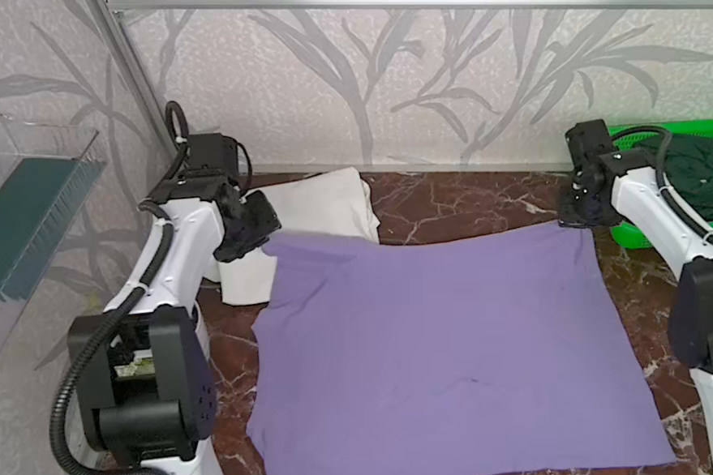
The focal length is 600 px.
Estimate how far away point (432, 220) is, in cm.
115.8
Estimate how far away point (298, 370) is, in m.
0.944
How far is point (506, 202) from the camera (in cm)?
118.9
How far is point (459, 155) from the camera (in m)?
1.274
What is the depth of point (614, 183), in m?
0.782
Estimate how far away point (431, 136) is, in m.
1.228
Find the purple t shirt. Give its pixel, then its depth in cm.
(378, 382), 92.3 cm
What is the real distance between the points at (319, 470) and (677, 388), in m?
0.558
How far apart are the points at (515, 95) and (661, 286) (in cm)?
44.9
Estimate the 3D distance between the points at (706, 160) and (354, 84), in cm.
70.2
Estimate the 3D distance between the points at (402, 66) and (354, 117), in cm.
16.1
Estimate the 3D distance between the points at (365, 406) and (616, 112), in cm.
73.9
